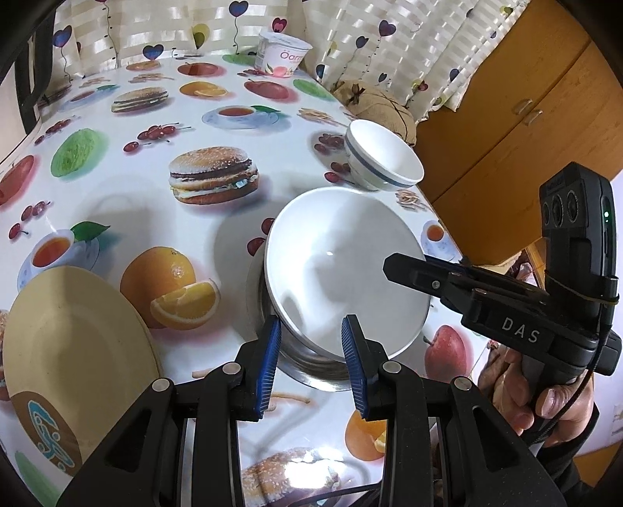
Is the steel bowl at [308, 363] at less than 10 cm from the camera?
no
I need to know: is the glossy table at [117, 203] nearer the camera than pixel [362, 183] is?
yes
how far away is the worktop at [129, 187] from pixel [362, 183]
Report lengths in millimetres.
~267 mm
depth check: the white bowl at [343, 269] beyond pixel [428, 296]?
yes
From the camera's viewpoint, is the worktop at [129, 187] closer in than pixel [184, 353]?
no
